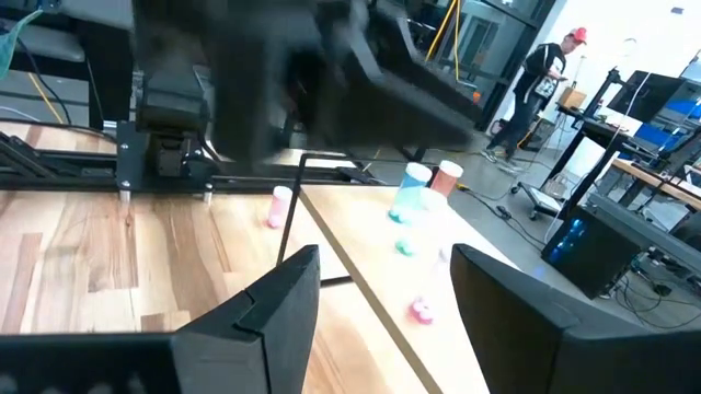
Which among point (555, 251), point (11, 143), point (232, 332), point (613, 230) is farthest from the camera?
point (555, 251)

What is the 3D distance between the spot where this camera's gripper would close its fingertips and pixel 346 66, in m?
0.079

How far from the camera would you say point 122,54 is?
2.408ft

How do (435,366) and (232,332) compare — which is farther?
(435,366)

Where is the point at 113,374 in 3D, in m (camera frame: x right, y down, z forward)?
(-0.025, 0.018, 0.036)

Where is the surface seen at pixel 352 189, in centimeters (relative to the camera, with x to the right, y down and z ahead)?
(-0.6, -0.8, 41.4)

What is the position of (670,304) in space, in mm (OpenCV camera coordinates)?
(2386, 826, 2681)

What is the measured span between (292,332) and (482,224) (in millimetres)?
3010

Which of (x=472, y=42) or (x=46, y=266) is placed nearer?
(x=46, y=266)

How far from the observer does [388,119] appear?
0.500 feet

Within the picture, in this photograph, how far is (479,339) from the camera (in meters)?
0.087

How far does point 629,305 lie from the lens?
246.4 cm

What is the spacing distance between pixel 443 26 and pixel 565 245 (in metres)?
1.825

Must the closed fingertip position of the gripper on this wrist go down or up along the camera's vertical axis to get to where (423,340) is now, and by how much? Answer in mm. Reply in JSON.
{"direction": "down", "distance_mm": 83}

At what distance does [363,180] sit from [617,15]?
4588 mm

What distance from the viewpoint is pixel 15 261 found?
35.4 centimetres

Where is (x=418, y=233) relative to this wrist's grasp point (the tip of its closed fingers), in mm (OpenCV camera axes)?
(55, 21, 268)

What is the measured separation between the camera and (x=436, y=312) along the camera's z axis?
0.920ft

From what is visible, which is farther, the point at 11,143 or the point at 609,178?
the point at 609,178

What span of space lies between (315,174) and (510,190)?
11.538 ft

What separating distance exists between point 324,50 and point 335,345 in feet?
1.126

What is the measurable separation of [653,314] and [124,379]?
10.863 feet

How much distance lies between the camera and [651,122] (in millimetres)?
2803

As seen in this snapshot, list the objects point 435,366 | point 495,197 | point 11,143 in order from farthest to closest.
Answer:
point 495,197, point 11,143, point 435,366

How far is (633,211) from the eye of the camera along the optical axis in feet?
8.481

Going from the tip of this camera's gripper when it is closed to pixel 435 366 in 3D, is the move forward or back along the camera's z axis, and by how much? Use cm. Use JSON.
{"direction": "forward", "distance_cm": 12.5}

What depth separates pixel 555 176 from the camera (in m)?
3.693
